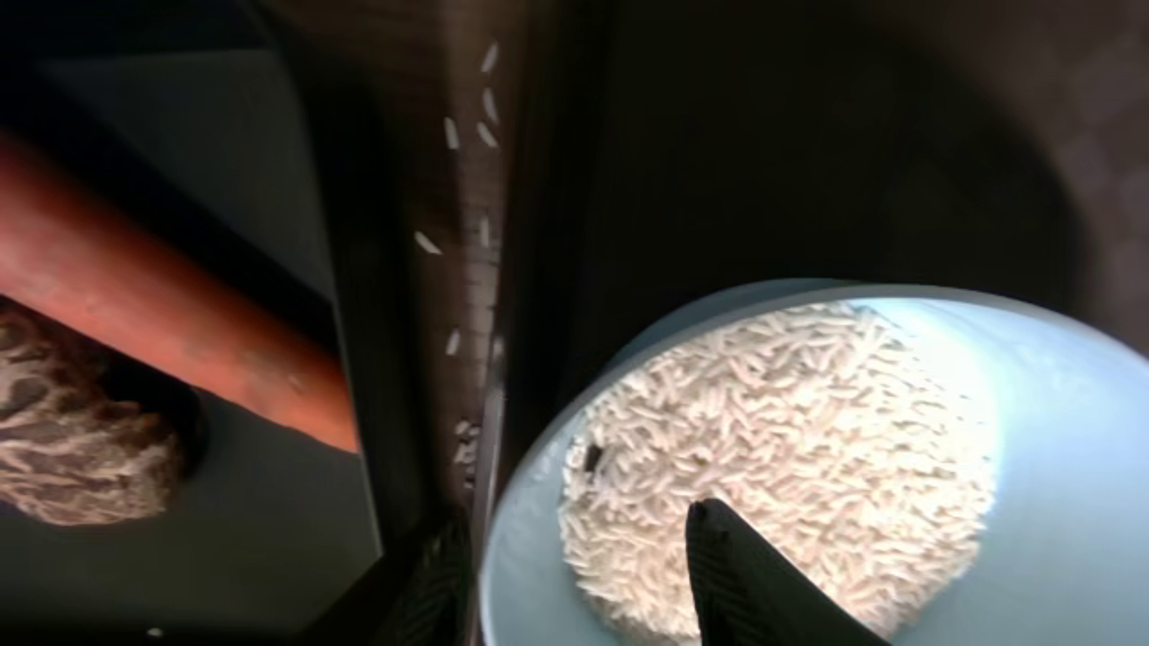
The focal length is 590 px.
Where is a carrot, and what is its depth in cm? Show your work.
Position in the image: (90, 270)
Opposite edges: (132, 356), (195, 266)
Span in pixels = √((195 - 132)² + (356 - 266)²) = 110 px
Actual span ≈ 2.3 cm
Depth = focal length · actual span / span in pixels = 590 · 2.3 / 110 = 12.3 cm
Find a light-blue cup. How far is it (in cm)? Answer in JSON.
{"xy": [1051, 591], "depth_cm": 11.5}
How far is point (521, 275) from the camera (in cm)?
12.7
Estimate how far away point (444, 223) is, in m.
0.125
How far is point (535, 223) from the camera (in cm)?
12.3
